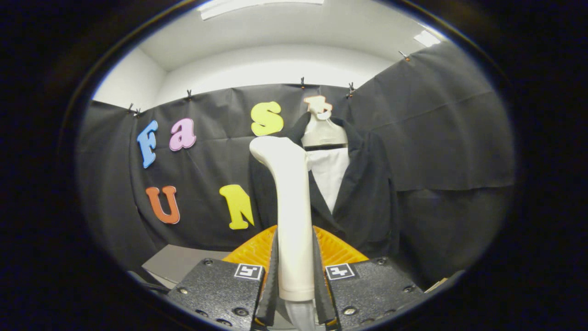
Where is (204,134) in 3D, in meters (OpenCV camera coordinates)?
(-0.549, -0.227, 0.721)

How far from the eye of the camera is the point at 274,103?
814mm

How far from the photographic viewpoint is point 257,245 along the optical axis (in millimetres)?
95

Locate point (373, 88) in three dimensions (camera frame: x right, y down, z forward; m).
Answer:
(0.468, -0.570, 0.695)

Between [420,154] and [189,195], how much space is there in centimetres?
122.0

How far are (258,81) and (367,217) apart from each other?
1055mm

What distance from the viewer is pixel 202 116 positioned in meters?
0.720

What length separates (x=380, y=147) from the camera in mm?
388

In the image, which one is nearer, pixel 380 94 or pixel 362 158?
pixel 362 158

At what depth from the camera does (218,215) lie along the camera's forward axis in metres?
0.714

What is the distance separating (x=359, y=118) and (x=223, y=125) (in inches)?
34.35

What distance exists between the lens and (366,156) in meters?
0.359

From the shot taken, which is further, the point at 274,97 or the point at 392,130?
the point at 274,97

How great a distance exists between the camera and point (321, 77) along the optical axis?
915mm

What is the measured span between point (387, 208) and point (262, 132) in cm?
73.1

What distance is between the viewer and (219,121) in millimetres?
743

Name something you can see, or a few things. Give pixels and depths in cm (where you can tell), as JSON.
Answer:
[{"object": "garment steamer", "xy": [291, 207]}, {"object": "black jacket", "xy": [367, 197], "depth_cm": 35.4}, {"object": "white shirt", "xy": [332, 173], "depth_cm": 35.9}]

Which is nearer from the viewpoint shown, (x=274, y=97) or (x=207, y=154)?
(x=207, y=154)
